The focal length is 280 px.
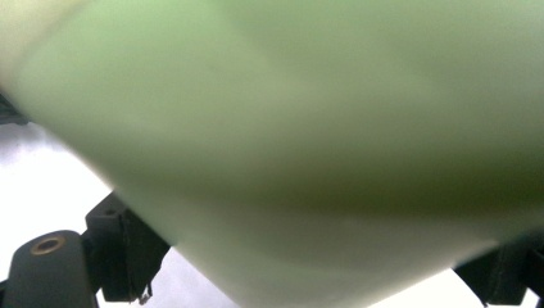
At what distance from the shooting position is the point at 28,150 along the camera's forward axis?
0.247m

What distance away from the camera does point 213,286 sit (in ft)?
0.584

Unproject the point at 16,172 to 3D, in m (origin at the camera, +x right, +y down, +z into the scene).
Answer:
(-0.216, 0.016, 0.234)

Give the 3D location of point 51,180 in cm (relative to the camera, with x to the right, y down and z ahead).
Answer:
(-18.1, 2.2, 22.8)

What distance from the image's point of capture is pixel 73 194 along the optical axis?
0.720ft

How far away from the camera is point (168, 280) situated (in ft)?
0.591

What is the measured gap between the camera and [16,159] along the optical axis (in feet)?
0.792

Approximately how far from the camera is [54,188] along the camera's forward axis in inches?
8.82

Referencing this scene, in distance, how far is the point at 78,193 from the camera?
0.220 metres

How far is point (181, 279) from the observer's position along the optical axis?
18.1cm

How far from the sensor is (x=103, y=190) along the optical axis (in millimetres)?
220

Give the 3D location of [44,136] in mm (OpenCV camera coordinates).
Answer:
(-211, -16, 257)
